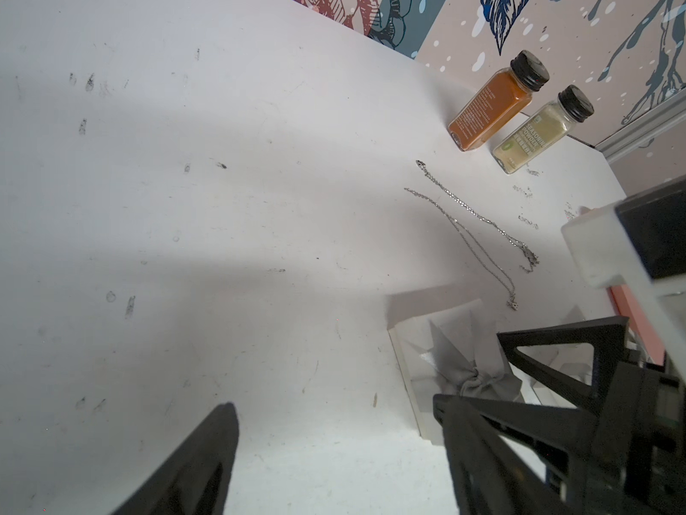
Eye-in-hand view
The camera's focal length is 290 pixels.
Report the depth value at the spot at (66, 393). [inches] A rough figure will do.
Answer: 5 in
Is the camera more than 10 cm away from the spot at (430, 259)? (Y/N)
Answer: Y
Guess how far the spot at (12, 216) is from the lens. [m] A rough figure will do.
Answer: 0.15 m
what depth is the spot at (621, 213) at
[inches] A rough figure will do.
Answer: 5 in
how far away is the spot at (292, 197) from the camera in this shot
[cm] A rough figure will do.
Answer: 23 cm
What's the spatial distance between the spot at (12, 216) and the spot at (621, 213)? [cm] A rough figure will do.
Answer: 29 cm
